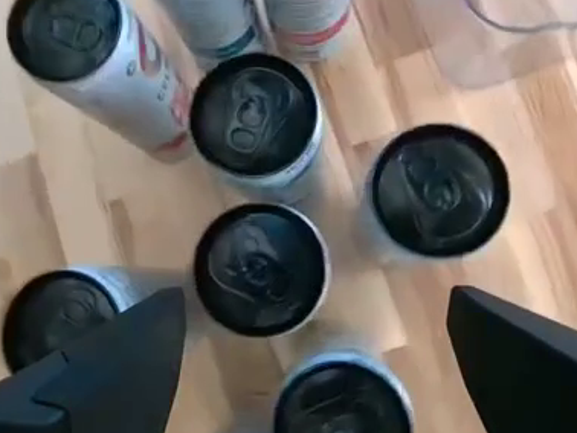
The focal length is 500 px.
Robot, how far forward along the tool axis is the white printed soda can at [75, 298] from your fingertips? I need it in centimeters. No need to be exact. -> 8 centimeters.
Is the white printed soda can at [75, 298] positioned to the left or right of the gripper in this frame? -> Left.
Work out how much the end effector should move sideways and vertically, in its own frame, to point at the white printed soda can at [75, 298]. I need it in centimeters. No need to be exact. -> Left 9 centimeters / down 5 centimeters.
